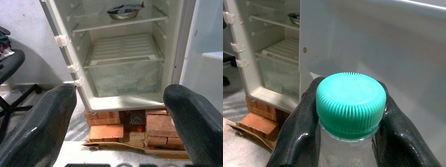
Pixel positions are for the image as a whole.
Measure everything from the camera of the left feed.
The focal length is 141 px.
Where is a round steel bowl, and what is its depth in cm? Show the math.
Location: (123, 12)
Endpoints: (109, 15), (136, 15)
Span in pixels = 136 - 109 = 27 px
Physical span ≈ 11.6 cm
Depth = focal length · physical span / span in pixels = 141 · 11.6 / 27 = 60.6 cm
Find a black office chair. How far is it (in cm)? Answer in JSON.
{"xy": [10, 66], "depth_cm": 88.1}
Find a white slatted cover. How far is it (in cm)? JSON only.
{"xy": [122, 48], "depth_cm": 74.0}
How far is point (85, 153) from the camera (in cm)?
86.0
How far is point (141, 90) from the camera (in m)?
0.816
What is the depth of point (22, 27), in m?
0.993
